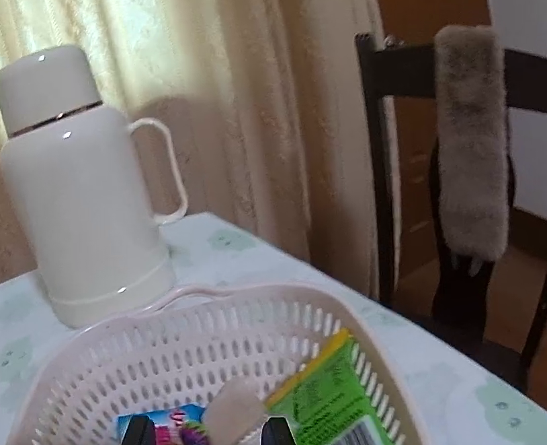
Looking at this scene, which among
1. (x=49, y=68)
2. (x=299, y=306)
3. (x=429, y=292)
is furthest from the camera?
(x=429, y=292)

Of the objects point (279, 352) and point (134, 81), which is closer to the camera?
point (279, 352)

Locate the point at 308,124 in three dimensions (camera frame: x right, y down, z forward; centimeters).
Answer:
(10.2, -27.8, 114.7)

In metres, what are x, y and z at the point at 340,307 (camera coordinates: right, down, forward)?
(0.033, 0.040, 0.197)

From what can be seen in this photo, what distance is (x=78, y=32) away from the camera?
2.389 feet

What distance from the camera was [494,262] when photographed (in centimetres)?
65.5

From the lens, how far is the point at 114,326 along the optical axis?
0.207 m

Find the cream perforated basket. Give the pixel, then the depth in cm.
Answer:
(137,362), 21.3 cm

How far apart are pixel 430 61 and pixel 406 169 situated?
0.864 m

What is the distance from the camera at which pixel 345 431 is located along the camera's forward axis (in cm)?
14.2

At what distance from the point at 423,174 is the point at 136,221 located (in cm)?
140.9

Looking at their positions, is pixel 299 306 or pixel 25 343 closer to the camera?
pixel 299 306

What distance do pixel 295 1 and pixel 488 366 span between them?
0.955 metres

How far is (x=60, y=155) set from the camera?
0.287 m

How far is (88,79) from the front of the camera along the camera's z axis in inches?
11.95

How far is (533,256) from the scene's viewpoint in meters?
1.832

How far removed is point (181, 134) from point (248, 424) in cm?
88.5

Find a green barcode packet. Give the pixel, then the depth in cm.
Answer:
[339,416], 14.7 cm

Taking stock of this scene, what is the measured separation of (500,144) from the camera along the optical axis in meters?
0.555
